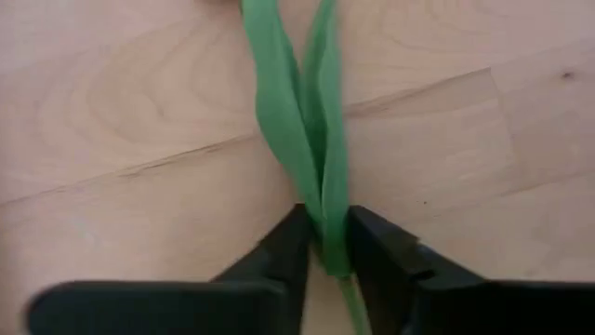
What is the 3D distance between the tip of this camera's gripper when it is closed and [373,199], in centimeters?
2.1

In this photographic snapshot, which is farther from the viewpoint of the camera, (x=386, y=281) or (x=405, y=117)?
(x=405, y=117)

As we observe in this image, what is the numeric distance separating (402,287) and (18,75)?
140 mm

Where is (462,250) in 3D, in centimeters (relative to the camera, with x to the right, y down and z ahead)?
(5.2, 2.6, 9.6)

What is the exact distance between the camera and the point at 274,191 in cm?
9.9

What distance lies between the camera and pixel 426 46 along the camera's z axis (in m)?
0.096

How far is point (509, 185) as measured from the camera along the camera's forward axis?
0.095 metres

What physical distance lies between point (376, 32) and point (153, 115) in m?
0.079

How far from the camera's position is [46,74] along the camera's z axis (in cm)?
10.5

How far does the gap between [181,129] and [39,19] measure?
6.4 centimetres

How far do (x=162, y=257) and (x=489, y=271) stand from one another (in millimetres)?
108

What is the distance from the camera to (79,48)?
4.09 inches

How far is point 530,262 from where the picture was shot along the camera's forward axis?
0.311 ft

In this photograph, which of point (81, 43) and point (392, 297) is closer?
point (392, 297)

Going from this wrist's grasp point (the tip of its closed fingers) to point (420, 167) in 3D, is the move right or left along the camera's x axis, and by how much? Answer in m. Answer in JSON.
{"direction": "right", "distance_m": 0.029}

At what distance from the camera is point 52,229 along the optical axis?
0.342 feet

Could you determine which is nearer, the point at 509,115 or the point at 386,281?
the point at 386,281

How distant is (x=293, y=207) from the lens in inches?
3.90

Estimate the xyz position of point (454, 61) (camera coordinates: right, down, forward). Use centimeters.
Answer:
(4.9, -3.5, 9.6)

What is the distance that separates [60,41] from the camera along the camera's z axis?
10.4cm

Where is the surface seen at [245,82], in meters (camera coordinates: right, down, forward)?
(-0.018, -0.029, 0.100)

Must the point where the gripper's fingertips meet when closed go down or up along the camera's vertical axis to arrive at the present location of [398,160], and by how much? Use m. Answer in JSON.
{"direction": "up", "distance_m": 0.022}

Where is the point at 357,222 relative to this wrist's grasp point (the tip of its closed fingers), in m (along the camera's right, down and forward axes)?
(0.007, -0.004, -0.020)

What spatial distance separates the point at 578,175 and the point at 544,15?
51 millimetres
